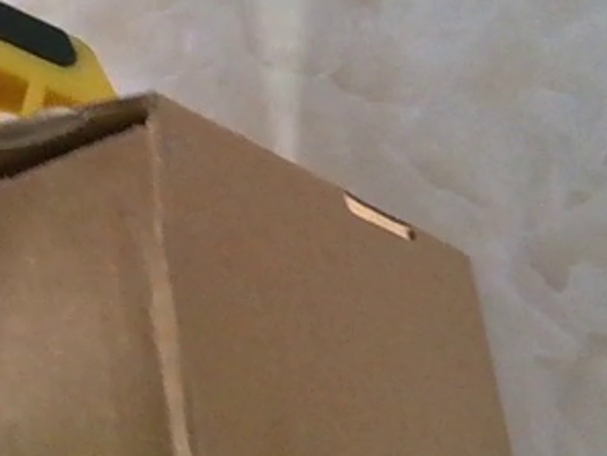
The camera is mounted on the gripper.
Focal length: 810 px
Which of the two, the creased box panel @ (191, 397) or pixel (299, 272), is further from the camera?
Pixel (299, 272), I'd say.
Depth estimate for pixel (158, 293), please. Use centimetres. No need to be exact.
The camera is 8 centimetres from pixel (158, 293).
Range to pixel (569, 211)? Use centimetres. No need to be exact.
I'd estimate 21 centimetres.
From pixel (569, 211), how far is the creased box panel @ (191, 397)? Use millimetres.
Estimated: 152 millimetres.
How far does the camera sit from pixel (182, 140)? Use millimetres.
Approximately 89 millimetres.
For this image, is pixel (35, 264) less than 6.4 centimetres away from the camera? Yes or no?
No.
